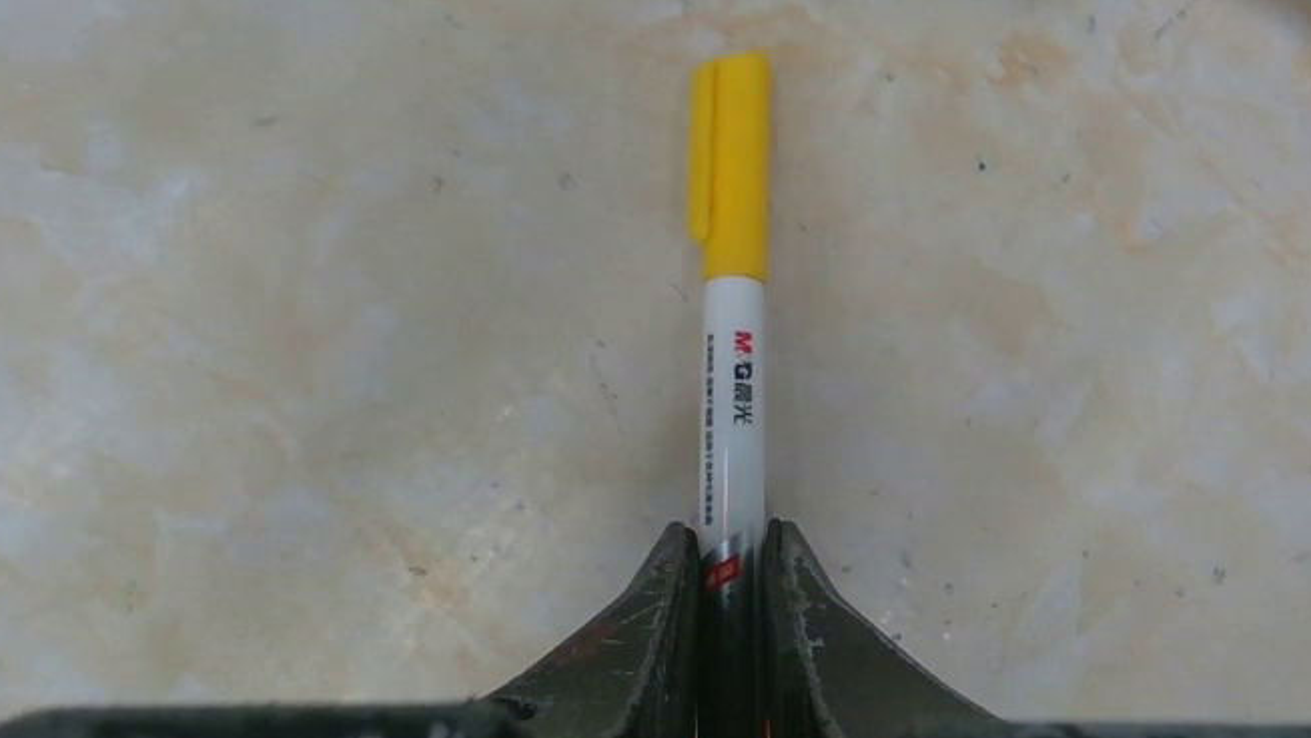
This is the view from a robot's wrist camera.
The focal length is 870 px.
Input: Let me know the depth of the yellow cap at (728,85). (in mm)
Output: 146 mm.
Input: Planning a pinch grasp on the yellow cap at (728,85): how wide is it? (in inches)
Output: 0.5 in.
